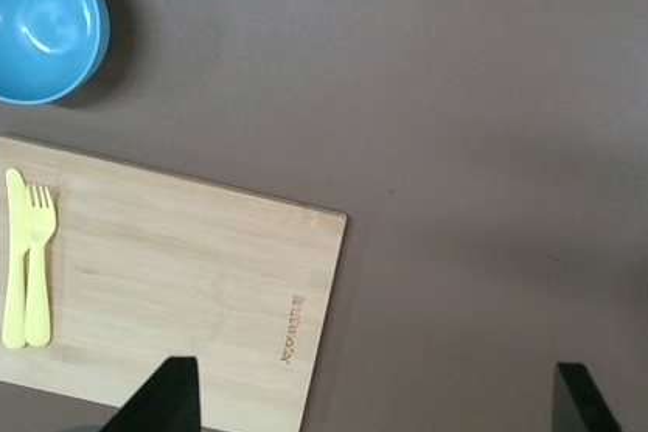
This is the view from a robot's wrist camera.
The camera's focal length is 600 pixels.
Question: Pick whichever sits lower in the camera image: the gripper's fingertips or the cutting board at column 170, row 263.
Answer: the gripper's fingertips

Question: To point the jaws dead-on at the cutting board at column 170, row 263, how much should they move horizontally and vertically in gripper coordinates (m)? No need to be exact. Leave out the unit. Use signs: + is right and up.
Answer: -0.21, -0.06

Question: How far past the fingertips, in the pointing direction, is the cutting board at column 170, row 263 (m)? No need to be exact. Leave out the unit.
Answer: 0.38

